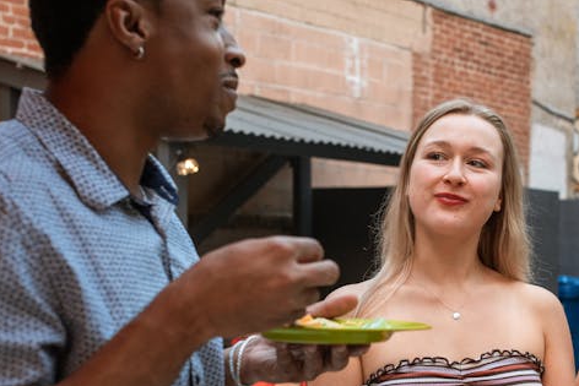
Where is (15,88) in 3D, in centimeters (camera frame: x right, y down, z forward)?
(-208, -79, 744)

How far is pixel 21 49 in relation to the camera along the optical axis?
25.5ft

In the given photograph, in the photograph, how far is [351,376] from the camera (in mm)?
2407

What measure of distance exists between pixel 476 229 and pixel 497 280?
0.56 feet

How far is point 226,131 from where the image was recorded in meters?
6.97

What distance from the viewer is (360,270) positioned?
9873mm

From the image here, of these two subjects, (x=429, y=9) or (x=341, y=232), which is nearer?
(x=341, y=232)

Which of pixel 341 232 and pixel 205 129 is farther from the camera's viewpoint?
pixel 341 232

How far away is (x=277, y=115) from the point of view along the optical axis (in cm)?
868

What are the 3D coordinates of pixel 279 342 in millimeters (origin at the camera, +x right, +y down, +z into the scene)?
(-17, 244, 1582)

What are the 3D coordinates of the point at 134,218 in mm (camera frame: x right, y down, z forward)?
(-224, 37, 1409)

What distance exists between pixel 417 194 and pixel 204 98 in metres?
1.31

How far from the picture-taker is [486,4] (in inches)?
520

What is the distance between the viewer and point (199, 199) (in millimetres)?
9947

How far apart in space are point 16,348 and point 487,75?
495 inches

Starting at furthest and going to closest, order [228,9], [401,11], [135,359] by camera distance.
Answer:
1. [401,11]
2. [228,9]
3. [135,359]

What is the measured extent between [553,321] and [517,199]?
402 millimetres

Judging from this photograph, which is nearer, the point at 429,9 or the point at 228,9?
the point at 228,9

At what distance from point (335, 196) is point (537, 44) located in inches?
217

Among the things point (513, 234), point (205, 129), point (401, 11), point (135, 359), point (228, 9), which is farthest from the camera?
point (401, 11)

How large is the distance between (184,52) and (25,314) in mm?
429

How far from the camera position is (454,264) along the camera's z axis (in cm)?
262

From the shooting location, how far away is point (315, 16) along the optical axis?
10547 mm
